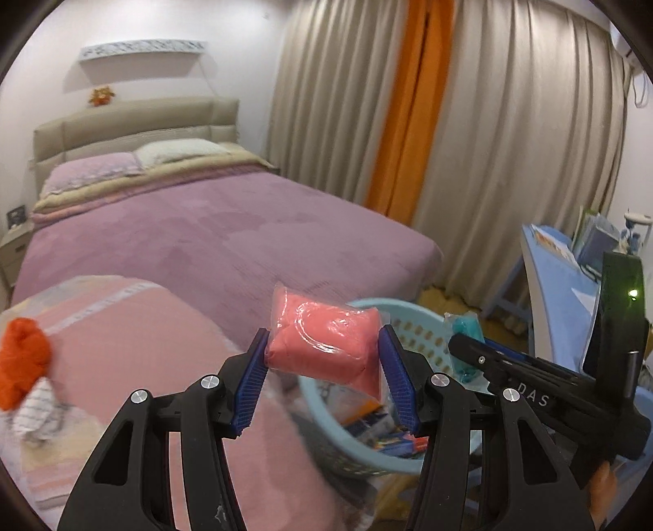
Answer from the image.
Question: What's the distance to pixel column 483, row 321 from the camera position? (in centimeters)
Answer: ~150cm

Question: In this picture, how far from the camera is pixel column 169, row 152? (in centimeters)
Answer: ~123cm

Question: Compare the depth of pixel column 136, row 306 and pixel column 371, row 146; which is closer to the camera?
Answer: Pixel column 136, row 306

